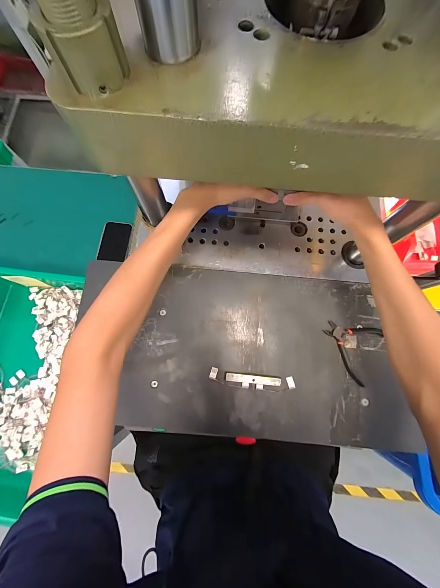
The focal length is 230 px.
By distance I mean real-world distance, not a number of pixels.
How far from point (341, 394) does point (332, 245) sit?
29.5 centimetres

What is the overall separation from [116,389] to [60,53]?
301 millimetres

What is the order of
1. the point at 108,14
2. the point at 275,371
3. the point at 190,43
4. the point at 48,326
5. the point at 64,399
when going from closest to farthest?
the point at 108,14
the point at 190,43
the point at 64,399
the point at 275,371
the point at 48,326

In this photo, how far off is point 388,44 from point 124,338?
40.2cm

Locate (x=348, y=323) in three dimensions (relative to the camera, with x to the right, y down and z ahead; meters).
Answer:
(0.250, 0.057, 0.451)

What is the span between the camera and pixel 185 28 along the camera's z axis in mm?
192

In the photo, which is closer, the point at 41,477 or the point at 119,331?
the point at 41,477

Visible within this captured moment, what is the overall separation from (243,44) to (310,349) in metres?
0.430

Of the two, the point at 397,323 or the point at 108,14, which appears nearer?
the point at 108,14

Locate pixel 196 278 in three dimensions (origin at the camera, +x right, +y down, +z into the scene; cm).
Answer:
(-4.7, -3.1, 46.6)

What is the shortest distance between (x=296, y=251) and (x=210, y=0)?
1.205 ft

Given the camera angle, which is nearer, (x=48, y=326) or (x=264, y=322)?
(x=264, y=322)

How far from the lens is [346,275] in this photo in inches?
18.72

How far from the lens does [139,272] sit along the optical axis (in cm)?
30.0

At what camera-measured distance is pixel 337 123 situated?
0.190 metres

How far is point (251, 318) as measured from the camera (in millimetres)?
451

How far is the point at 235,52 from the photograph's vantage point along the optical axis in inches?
8.33

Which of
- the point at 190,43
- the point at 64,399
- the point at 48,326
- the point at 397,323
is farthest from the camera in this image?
the point at 48,326

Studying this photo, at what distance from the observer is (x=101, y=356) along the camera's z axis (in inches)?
10.23

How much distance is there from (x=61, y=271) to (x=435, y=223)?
1.033 m

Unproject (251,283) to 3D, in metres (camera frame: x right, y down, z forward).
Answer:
(0.062, -0.021, 0.463)

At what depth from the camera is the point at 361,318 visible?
45.4 cm

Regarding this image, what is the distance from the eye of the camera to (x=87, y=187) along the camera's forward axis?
2.674ft
